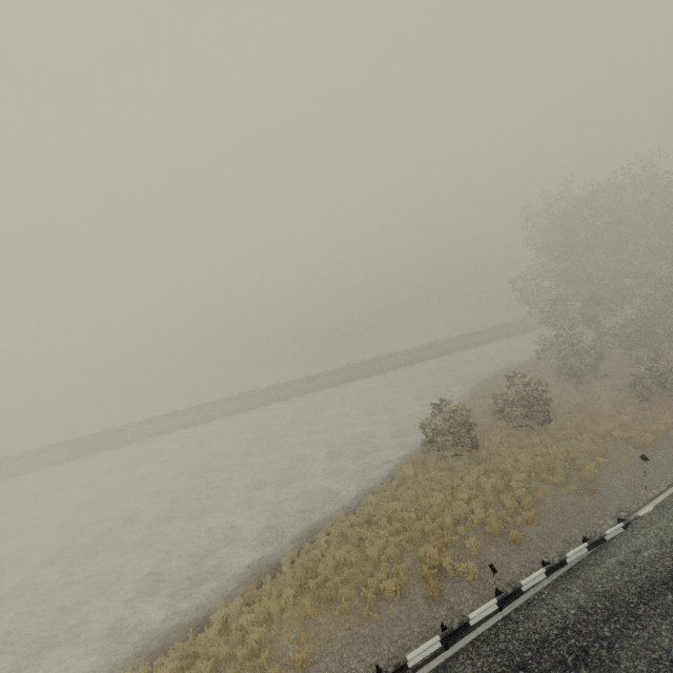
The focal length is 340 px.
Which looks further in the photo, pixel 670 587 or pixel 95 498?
pixel 95 498

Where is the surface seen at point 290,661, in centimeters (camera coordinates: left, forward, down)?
(130, 959, 928)

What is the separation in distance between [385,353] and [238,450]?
3035cm

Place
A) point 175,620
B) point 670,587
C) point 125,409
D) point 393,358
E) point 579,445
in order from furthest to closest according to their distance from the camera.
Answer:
point 125,409
point 393,358
point 579,445
point 175,620
point 670,587

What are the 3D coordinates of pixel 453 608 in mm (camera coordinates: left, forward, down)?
(-3580, 10273, 8299)

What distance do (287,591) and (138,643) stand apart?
533cm

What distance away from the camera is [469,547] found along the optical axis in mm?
12023

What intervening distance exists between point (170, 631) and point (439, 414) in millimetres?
14703

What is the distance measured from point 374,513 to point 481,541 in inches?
171

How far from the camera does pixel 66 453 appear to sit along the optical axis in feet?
99.3

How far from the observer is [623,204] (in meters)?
24.8

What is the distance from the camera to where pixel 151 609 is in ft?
41.9

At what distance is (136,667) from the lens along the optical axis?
10.5 m

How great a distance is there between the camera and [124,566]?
15.6m

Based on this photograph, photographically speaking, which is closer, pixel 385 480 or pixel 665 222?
pixel 385 480

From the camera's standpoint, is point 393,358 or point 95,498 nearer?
point 95,498

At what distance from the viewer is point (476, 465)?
17609mm

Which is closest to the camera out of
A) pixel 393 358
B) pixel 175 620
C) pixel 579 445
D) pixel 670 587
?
pixel 670 587

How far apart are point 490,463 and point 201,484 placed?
17696 mm

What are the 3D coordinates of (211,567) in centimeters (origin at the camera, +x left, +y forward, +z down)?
(532, 1437, 985)

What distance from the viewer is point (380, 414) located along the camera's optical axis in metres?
27.9
